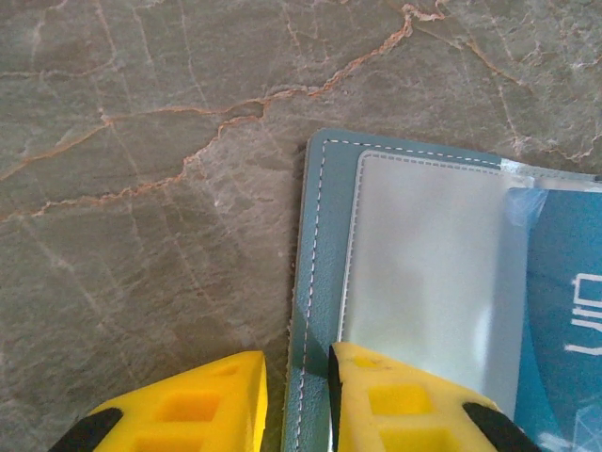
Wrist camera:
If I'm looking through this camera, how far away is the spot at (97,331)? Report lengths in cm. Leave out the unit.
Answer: 8.2
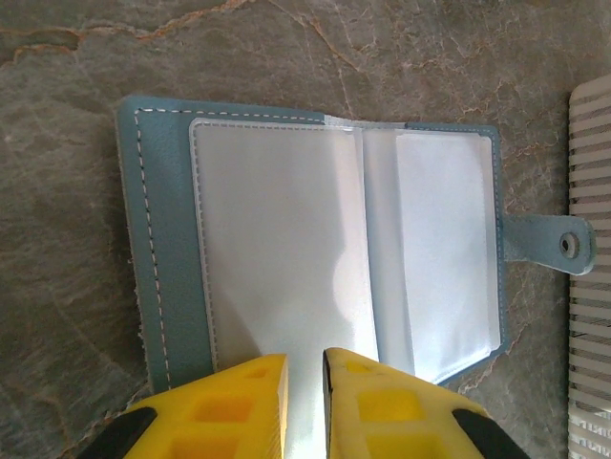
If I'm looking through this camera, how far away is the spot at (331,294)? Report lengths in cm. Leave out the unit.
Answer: 11.5
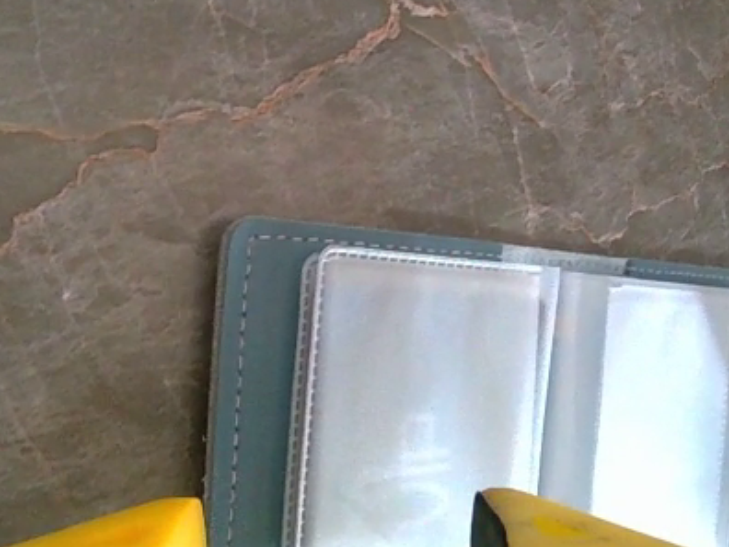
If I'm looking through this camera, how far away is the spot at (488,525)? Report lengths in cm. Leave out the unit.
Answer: 8.5
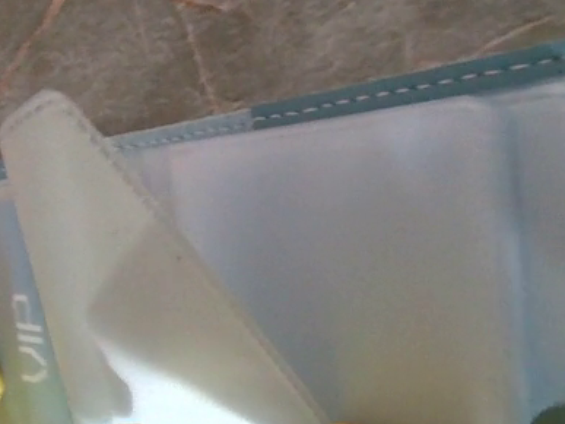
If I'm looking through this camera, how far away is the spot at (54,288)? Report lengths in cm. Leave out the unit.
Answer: 11.7
